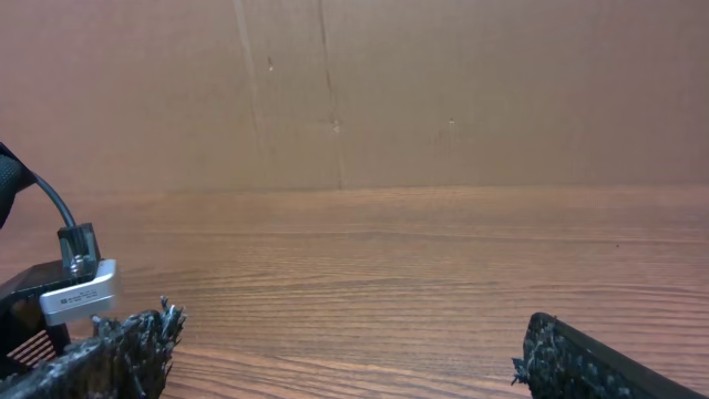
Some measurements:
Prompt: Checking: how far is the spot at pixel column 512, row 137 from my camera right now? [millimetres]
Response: 566

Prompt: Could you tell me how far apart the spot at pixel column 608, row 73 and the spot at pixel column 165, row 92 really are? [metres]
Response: 0.729

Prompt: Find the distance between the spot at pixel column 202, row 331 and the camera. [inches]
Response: 14.4

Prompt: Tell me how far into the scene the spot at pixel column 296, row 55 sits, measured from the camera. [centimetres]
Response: 58.8

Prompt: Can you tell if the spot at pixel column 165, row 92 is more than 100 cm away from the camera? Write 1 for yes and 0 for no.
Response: 0

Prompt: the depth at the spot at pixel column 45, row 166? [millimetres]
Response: 803

